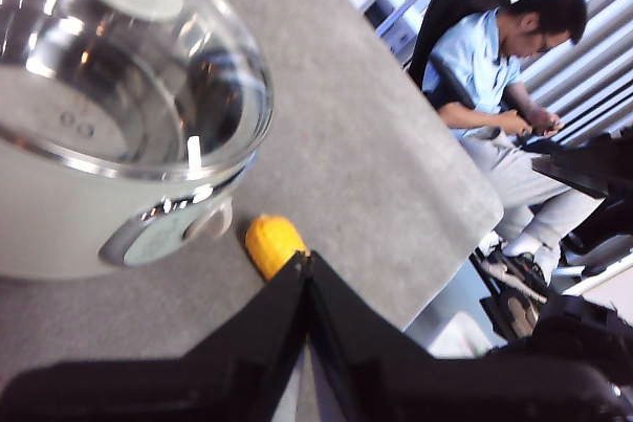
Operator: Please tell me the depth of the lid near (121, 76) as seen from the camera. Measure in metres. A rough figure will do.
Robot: 0.40
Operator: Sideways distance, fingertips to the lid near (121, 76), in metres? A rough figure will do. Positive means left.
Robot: 0.15
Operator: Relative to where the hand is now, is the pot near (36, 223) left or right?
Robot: left
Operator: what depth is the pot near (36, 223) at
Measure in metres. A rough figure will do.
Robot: 0.23
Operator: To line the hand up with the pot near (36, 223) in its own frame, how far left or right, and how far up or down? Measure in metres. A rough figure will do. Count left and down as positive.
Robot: [0.13, 0.03]
